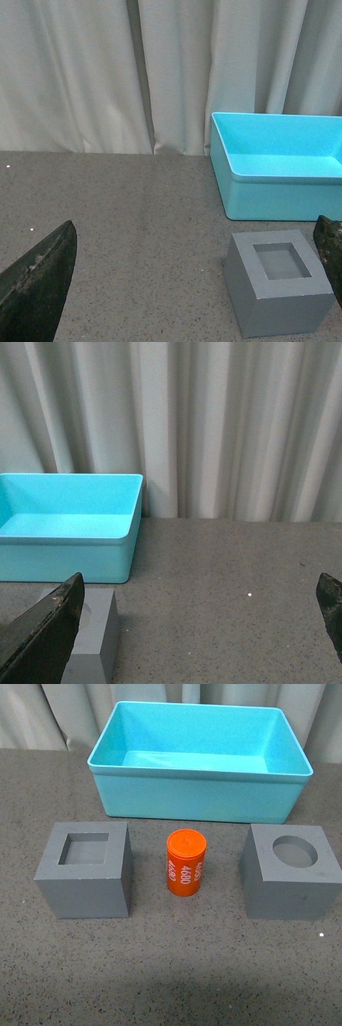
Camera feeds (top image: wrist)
Input: Tell me how far it is between the square-recess cube at pixel (x=278, y=281) and the surface at (x=293, y=126). No need to be exact.
Output: 17 in.
Input: Tell me how far it is between the surface at (x=173, y=153) and the surface at (x=228, y=261). No need to be exact.
Output: 13 in.
Input: Tell me how far it is between the surface at (x=297, y=165) and the surface at (x=9, y=127). No need to be exact.
Output: 26 in.
